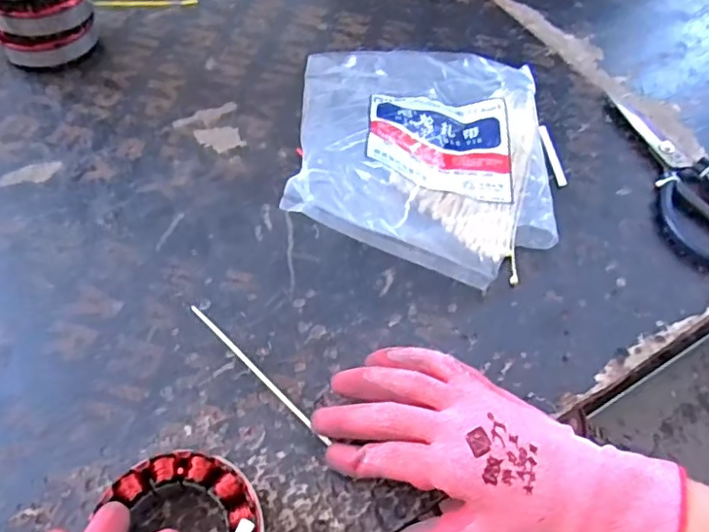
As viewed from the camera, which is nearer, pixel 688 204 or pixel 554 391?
pixel 554 391

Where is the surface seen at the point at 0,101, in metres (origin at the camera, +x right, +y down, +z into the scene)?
(-0.303, -0.141, 0.497)

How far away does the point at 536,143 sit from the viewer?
0.485 metres

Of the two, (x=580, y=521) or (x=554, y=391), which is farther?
(x=554, y=391)

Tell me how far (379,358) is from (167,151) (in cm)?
25.6

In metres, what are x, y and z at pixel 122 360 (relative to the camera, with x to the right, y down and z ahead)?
(-0.149, 0.061, 0.374)

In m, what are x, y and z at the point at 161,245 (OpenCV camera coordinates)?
(-0.140, -0.015, 0.423)

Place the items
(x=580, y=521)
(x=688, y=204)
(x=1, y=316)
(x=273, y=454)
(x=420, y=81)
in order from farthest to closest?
(x=420, y=81) → (x=688, y=204) → (x=1, y=316) → (x=273, y=454) → (x=580, y=521)

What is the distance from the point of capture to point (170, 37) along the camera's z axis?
0.559 metres

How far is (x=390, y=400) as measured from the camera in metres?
0.326

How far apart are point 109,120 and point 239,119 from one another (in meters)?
0.109

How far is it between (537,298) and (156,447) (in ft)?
0.888

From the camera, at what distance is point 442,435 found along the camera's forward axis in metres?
0.307

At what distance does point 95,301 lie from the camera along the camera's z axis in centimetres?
39.6

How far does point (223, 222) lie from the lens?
1.441ft

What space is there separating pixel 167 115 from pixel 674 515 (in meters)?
0.458

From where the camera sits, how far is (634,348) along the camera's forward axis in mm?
394

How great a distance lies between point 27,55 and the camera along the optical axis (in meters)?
0.501

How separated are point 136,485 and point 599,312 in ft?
1.041

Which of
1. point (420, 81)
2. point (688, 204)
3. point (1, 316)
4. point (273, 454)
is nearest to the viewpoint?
point (273, 454)

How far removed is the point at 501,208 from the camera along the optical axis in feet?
1.436

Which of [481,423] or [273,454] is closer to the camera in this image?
[481,423]

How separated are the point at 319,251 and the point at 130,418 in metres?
0.169
